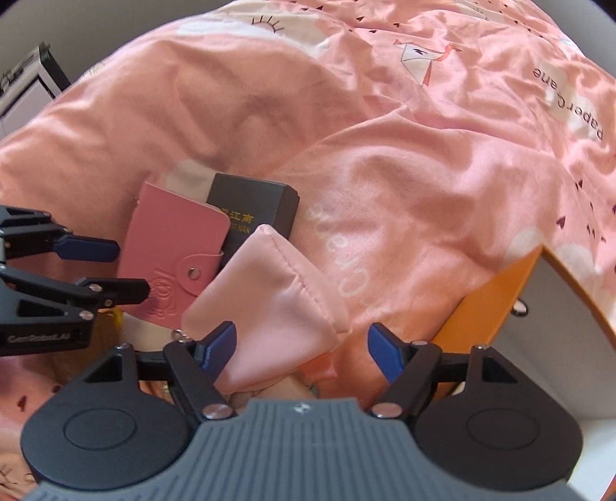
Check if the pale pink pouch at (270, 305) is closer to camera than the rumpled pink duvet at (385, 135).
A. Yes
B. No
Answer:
A
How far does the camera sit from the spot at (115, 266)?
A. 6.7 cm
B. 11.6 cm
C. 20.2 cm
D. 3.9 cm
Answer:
C
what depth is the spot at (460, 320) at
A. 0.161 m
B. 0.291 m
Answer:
A
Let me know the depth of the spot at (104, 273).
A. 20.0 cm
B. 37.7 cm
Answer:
A
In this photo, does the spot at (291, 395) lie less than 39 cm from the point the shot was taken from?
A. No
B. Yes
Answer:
B
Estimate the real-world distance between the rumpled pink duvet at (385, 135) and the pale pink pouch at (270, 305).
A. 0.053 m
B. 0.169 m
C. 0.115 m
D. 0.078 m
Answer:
B
